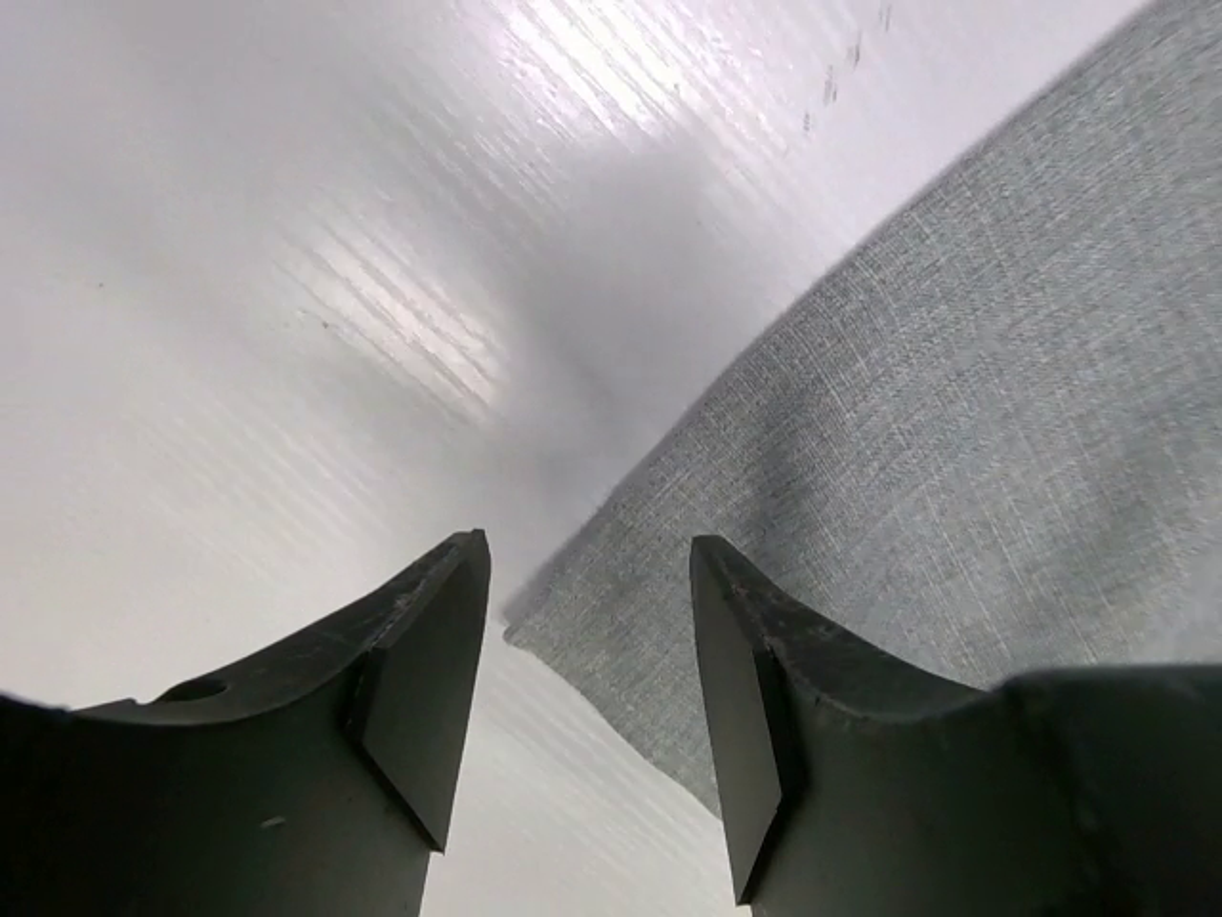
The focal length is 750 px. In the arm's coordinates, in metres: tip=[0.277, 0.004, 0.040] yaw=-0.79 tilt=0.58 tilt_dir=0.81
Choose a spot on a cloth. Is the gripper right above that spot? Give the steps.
Cloth: pixel (965, 449)
Spot straight below the gripper: (593, 500)
Gap right in the image ≈ 0.086 m
Gap up in the image ≈ 0.013 m
Image right, in the arm's axes = (cos(yaw), sin(yaw)) = (cos(-0.79), sin(-0.79)) = (0.704, -0.710)
Image up, in the arm's axes = (-sin(yaw), cos(yaw)) = (0.710, 0.704)
Move = gap right * image right + gap up * image up = 0.086 * (0.704, -0.710) + 0.013 * (0.710, 0.704) = (0.070, -0.052) m
Target = tip + move = (0.277, 0.004) + (0.070, -0.052) = (0.347, -0.048) m
Length of the move = sqrt(0.070^2 + (-0.052)^2) = 0.087 m
Lined up (within 0.02 m)? 0.087 >= 0.02, so no
